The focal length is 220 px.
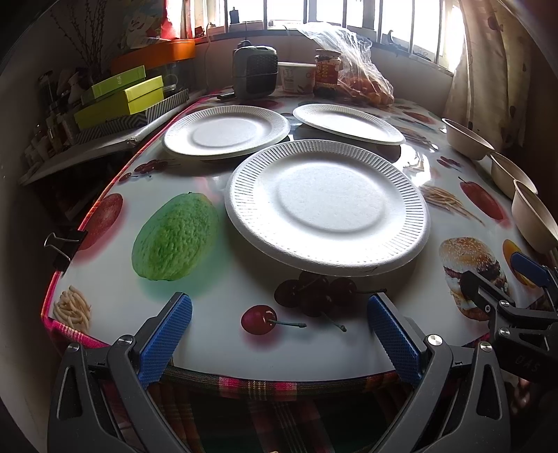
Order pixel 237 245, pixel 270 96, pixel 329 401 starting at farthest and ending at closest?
pixel 270 96 → pixel 237 245 → pixel 329 401

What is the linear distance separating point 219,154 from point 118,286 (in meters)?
0.160

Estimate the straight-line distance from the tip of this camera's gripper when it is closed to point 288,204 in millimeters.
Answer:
70

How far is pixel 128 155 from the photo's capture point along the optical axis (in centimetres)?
37.1

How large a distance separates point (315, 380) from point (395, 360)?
0.041 m

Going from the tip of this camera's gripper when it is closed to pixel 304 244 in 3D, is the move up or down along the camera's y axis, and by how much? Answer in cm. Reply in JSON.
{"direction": "up", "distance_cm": 2.8}

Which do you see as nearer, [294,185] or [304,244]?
[304,244]

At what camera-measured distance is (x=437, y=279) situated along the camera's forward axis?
0.120 m

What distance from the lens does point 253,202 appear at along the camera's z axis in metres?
0.164

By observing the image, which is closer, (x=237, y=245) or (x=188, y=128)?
(x=237, y=245)

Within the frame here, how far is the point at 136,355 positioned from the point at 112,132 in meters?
0.581

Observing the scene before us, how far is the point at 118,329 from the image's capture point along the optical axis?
9.9cm

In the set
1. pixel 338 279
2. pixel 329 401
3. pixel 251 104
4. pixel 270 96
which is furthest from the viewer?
pixel 270 96

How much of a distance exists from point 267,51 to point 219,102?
0.165m

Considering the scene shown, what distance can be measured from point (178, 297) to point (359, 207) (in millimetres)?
148

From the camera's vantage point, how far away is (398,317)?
79 mm

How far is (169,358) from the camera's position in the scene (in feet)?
0.249

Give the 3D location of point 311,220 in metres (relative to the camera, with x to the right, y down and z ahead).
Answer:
(0.025, -0.010, 0.157)

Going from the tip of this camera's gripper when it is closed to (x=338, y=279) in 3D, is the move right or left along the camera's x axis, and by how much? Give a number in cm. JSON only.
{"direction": "right", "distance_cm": 3.7}

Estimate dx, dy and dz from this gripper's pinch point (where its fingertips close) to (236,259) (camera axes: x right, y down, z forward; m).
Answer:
(-0.026, -0.018, 0.007)

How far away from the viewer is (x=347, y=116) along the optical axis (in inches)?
12.84

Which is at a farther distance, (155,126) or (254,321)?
(155,126)

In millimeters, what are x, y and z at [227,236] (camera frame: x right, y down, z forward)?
(-36, 2, 150)

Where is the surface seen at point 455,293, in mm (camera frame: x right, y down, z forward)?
(129, 43, 111)

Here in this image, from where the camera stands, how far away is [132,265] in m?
0.132

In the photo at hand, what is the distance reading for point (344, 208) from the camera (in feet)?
0.547

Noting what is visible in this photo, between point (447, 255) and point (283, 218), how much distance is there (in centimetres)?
14.0
